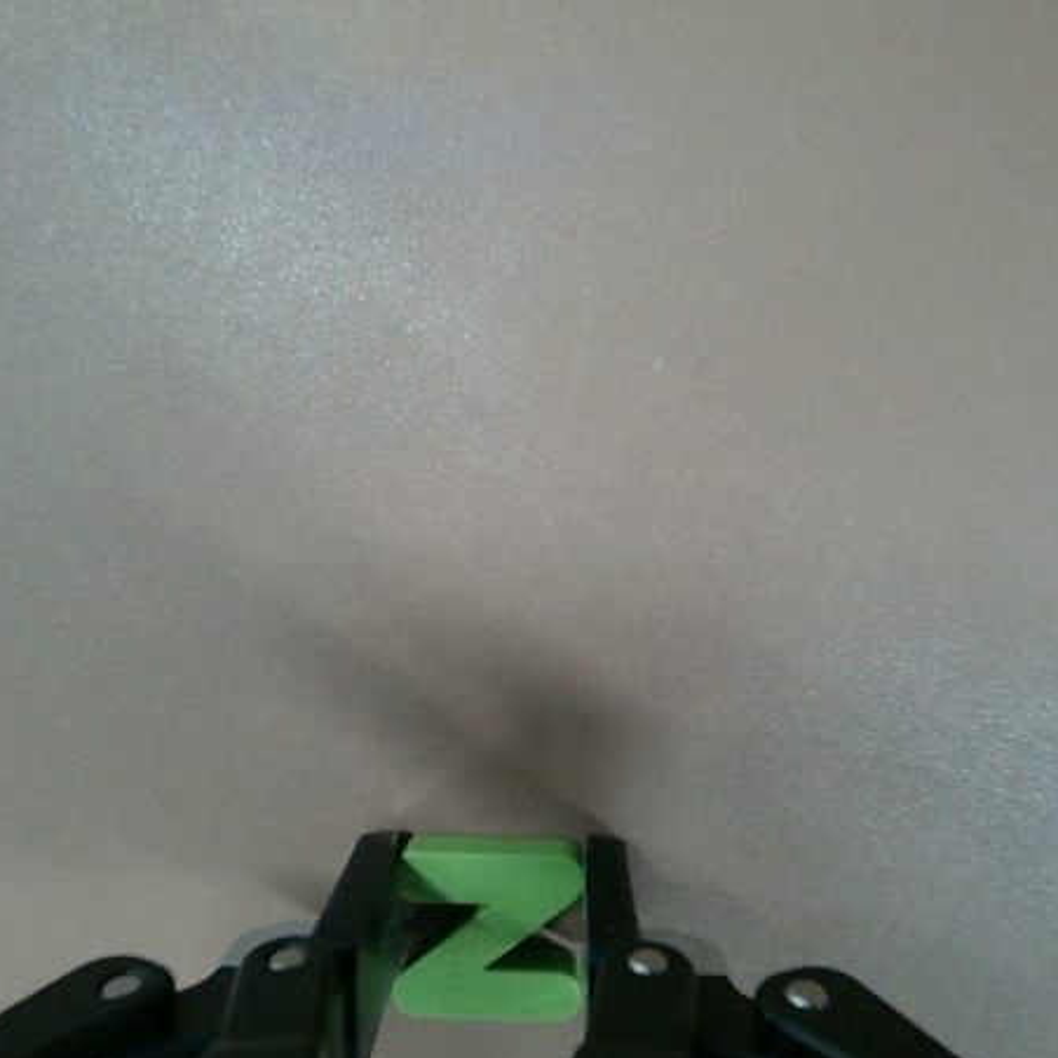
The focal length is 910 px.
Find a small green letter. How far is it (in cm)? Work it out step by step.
Position in the image: (484, 974)
Edges: (487, 1019), (491, 838)
Size in pixels = √((491 − 487)² + (1019 − 838)²) = 181 px
Real size ≈ 3.0 cm
Depth = focal length × real size ÷ size in pixels = 910 × 3.0 ÷ 181 = 15.1 cm
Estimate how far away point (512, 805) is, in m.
0.158
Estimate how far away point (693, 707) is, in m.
0.155
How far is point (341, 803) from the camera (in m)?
0.158
